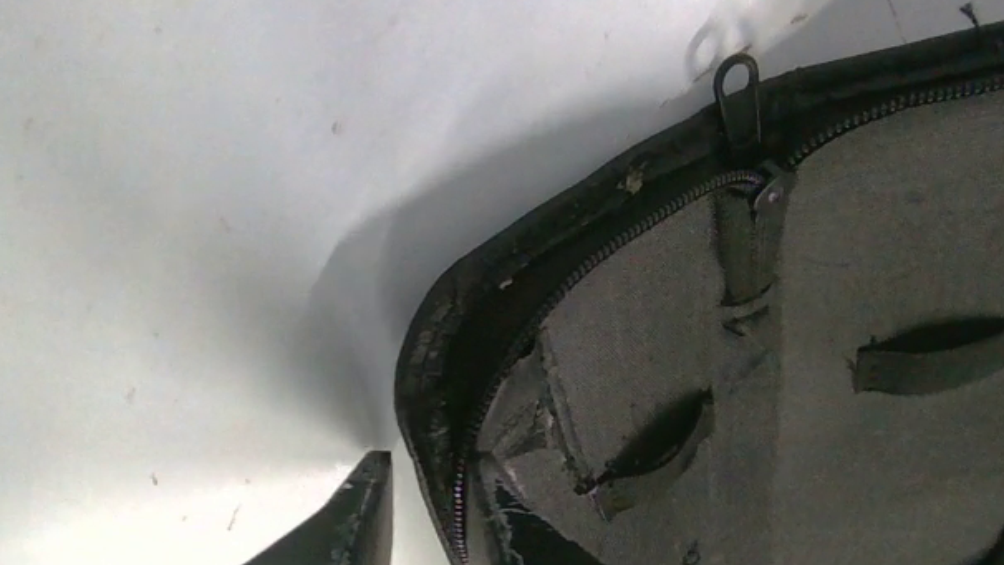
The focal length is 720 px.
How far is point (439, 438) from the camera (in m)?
0.147
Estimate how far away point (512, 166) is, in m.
0.135
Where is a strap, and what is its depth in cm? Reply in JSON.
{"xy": [935, 358], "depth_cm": 18.8}
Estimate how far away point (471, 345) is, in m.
0.140
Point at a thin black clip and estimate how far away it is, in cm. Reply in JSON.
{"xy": [739, 106], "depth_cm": 14.6}
